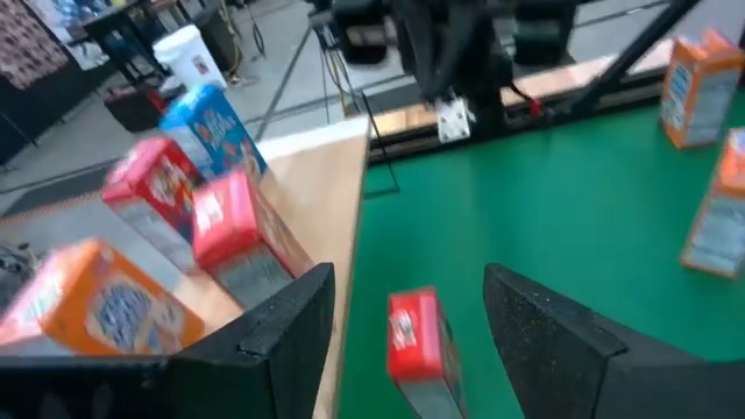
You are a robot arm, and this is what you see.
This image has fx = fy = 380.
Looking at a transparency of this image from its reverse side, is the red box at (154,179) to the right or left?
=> right
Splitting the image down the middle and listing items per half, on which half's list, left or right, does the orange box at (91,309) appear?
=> left
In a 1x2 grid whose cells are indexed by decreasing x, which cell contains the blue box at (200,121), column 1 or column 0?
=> column 1
